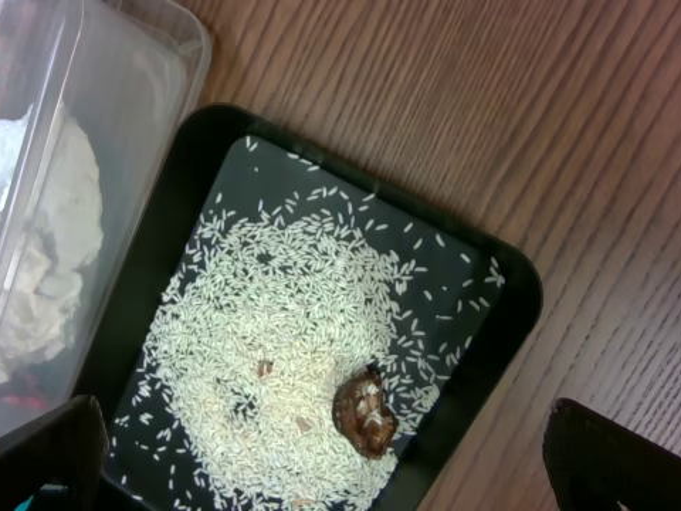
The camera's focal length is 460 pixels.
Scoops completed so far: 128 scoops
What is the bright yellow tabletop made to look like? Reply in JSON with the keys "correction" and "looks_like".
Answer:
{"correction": "The surface is brown, not bright yellow", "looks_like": "wood grain"}
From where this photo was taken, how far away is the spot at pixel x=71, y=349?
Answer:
0.279 metres
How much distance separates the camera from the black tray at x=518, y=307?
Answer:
0.228 metres
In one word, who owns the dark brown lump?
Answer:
Unknown
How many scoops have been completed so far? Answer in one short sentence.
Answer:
So far, 128 scoops have been completed.
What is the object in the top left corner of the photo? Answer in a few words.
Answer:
A clear plastic container
